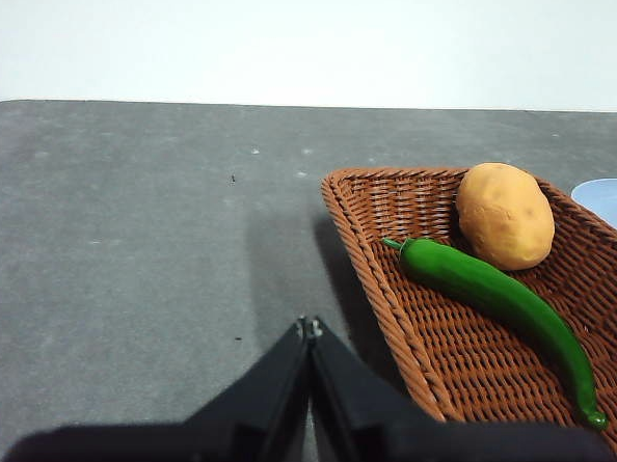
**If you measured from the camera, would pixel (104,4) or pixel (522,242) be closer?**
pixel (522,242)

**Pixel (263,124) is how far from the camera?**
about 26.3 inches

**quick q: pixel (17,115) farther from cam than pixel (239,340)?**
yes

